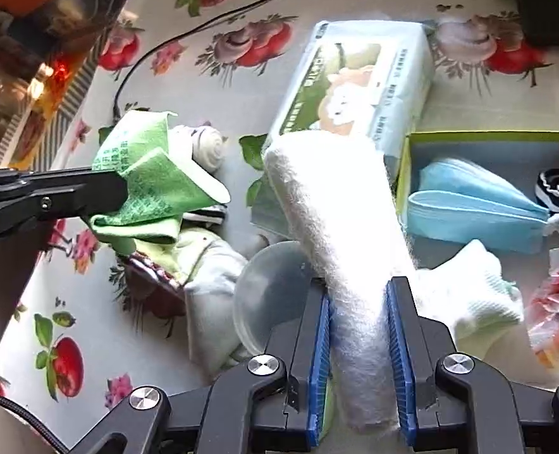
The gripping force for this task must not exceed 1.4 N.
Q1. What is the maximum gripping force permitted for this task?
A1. 1.4 N

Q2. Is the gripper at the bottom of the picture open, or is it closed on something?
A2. It is closed on an item held between its two jaws.

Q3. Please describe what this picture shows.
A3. A gripper holds a white rolled item above a table with a fruit-and-flower patterned covering, on which lie assorted cloths, a soft pack and an open box, while another dark gripper arm at the left holds a green item.

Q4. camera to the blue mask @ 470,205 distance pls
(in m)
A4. I'd estimate 0.204 m.

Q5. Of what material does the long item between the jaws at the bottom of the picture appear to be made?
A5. It appears to be made of soft, fluffy fabric.

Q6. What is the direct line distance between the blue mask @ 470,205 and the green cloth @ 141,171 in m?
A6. ~0.176 m

